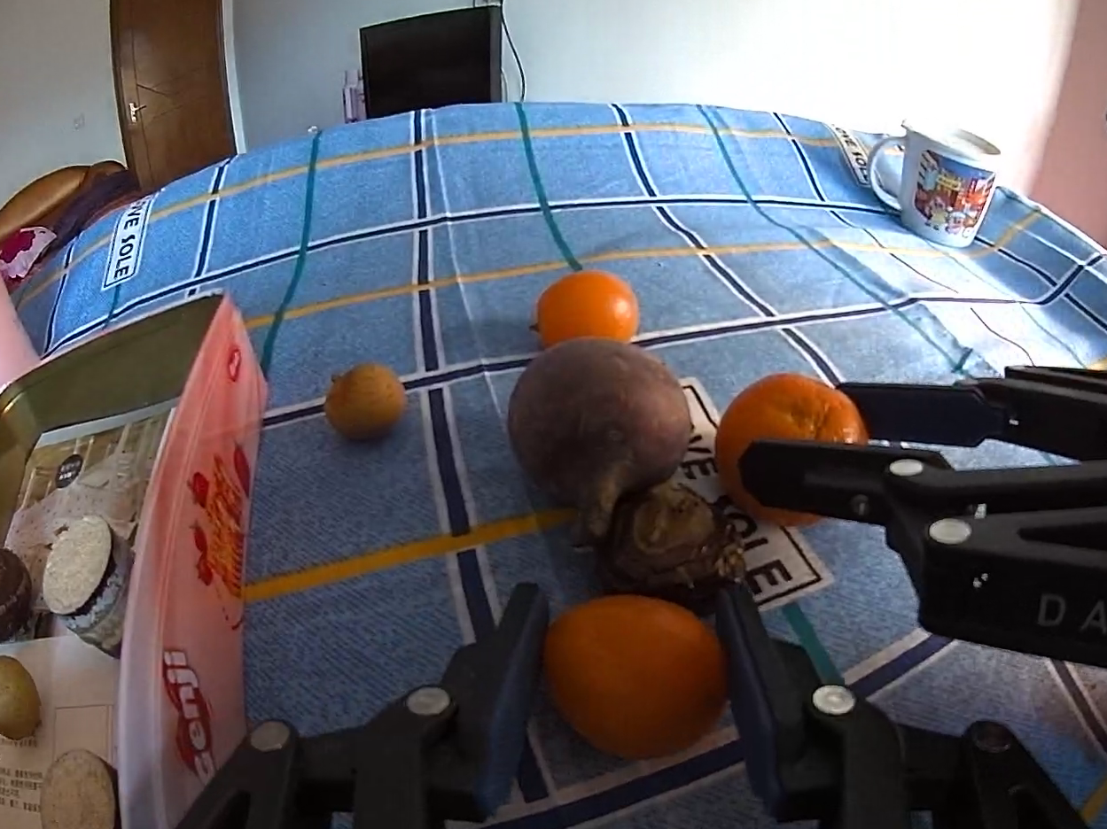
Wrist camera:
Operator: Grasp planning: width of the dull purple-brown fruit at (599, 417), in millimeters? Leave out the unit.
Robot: 46
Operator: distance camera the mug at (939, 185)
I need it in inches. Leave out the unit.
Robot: 13.8
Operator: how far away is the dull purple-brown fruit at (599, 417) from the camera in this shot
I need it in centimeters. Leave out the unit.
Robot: 13.1
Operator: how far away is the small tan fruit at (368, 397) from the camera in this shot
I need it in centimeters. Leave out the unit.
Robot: 16.0
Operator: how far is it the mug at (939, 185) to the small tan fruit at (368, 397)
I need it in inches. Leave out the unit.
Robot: 17.3
